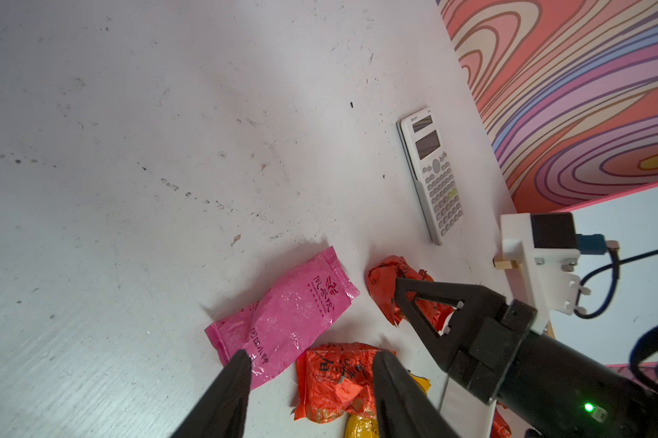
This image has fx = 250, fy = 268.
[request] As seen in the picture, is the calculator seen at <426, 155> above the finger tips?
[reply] Yep.
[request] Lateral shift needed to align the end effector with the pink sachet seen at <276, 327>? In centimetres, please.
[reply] Just about 2.6 cm left.
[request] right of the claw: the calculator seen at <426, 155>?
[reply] Yep
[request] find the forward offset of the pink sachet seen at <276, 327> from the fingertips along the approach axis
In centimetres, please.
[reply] Estimated 7.2 cm.
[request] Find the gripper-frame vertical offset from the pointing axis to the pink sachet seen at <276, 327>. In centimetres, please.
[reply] Shift 6.2 cm down.
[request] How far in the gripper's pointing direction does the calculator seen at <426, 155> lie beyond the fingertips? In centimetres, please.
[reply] The calculator seen at <426, 155>: 27.9 cm.
